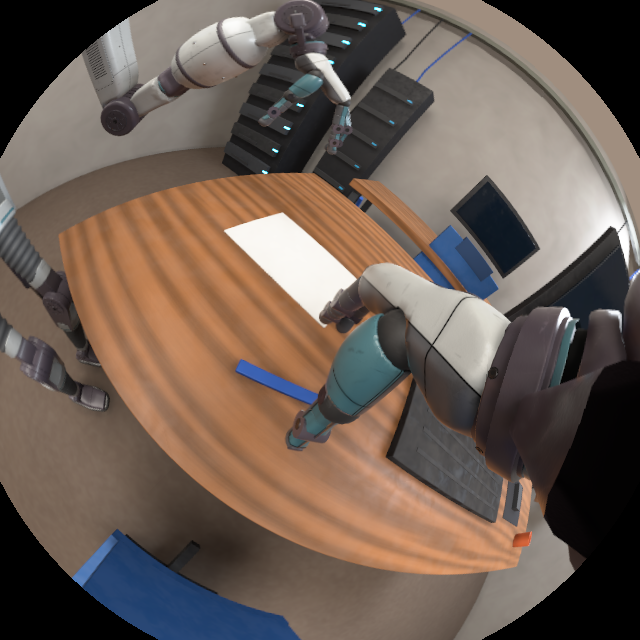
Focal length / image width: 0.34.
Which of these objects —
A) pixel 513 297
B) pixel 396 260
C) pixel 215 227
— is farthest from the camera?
pixel 513 297

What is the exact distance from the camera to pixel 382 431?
309 mm

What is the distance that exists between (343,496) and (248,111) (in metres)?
2.57

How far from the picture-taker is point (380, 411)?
0.33 meters

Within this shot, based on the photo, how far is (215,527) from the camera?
0.52 metres

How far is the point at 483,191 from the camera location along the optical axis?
0.95 metres

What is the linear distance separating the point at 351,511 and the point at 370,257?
58.3cm

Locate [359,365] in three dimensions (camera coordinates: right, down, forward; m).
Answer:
(0.019, 0.022, 0.099)

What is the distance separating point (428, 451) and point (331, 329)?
29.3 cm

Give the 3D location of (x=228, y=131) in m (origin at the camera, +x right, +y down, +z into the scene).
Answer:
(-1.228, -2.531, 1.926)

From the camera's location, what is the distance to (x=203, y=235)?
0.33 m

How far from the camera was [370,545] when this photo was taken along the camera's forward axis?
187 millimetres

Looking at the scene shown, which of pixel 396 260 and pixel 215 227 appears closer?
pixel 215 227

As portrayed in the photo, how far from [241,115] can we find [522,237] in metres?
2.71

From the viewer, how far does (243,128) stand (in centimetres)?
142.5

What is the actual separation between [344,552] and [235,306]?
392 millimetres

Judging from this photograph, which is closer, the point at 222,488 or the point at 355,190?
the point at 222,488

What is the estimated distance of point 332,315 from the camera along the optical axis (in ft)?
0.73

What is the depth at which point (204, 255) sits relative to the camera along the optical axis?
307 mm

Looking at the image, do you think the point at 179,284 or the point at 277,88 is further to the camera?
the point at 277,88

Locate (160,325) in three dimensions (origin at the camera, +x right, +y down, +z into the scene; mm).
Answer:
(-202, 7, 222)

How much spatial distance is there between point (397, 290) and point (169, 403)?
24.7 cm

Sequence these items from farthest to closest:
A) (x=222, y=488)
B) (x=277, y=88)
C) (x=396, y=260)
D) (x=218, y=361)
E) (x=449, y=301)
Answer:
(x=277, y=88), (x=396, y=260), (x=218, y=361), (x=222, y=488), (x=449, y=301)
